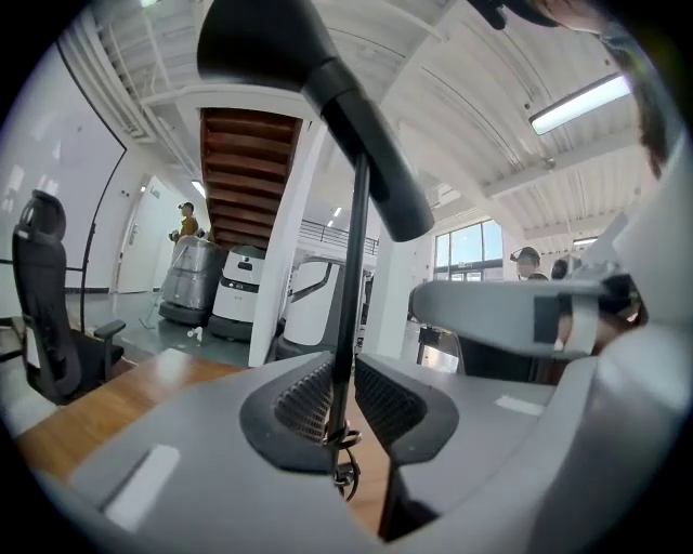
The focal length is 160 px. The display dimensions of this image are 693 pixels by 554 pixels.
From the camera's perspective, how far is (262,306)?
1.071 m

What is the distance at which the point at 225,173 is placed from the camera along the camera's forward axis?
1.809 m

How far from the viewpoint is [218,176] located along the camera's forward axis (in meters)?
1.779

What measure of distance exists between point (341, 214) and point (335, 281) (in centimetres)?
593.1

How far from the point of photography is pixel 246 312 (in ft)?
5.308

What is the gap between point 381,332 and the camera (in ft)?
3.598

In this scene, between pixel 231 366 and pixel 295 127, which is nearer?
pixel 231 366

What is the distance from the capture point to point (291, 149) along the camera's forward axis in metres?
1.656

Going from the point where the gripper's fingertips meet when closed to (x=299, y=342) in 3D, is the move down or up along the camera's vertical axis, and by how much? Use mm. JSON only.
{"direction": "down", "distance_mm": 554}

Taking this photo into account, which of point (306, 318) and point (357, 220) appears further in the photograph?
point (306, 318)

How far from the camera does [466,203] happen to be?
511.2cm

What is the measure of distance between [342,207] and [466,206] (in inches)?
195.26

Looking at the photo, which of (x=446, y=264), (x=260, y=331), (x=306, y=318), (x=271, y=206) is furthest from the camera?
(x=446, y=264)

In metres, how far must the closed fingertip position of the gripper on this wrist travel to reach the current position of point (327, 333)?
1.379

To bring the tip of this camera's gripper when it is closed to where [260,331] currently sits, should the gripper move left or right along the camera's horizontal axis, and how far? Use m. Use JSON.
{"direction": "left", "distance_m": 0.621}

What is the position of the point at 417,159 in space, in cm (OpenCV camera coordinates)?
(80.9, -131.0, 154.2)

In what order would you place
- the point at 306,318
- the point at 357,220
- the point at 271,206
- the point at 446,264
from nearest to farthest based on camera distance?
the point at 357,220 < the point at 306,318 < the point at 271,206 < the point at 446,264

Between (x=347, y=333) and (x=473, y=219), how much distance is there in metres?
7.811

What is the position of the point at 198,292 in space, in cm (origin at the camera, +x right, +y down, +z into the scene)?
(-182.3, 22.4, 161.0)

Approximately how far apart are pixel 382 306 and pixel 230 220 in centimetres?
284.7

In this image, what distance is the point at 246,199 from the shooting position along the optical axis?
6.892 feet

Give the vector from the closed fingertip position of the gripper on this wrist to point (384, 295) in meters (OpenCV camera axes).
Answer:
(0.267, 0.098, 1.024)

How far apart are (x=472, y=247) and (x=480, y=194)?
490.5cm

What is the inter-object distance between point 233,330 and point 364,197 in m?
2.012

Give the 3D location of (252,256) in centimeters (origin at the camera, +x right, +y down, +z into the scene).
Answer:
(-104.6, -19.9, 168.3)

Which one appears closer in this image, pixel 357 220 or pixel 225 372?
pixel 357 220

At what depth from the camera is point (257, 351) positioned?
1.042 m
